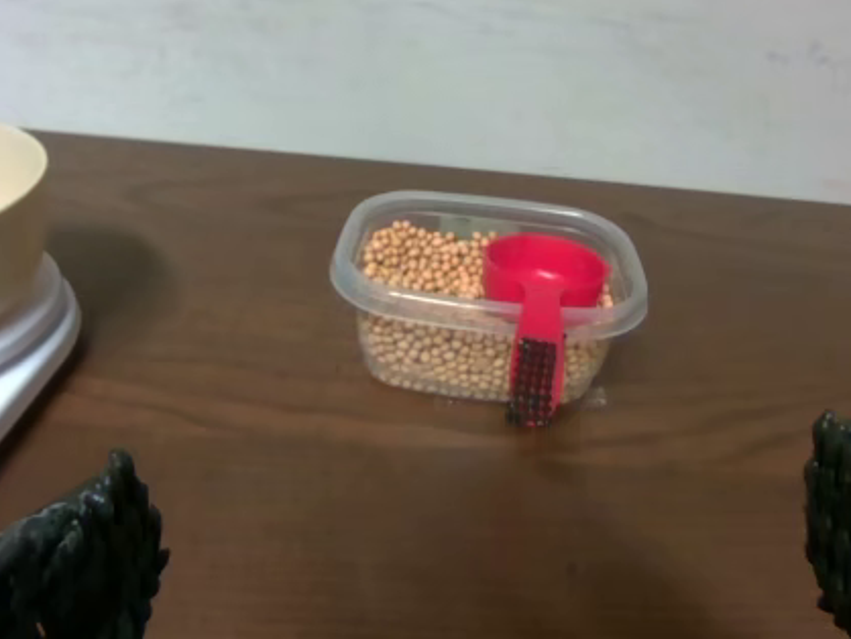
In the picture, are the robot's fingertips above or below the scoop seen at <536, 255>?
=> Below.
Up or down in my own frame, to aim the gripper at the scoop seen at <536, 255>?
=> Down.
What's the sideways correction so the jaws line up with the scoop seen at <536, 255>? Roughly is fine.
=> Right 4 centimetres.
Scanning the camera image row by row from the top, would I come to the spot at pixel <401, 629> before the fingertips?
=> No.
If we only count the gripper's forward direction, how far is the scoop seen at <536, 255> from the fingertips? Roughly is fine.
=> Around 26 centimetres.
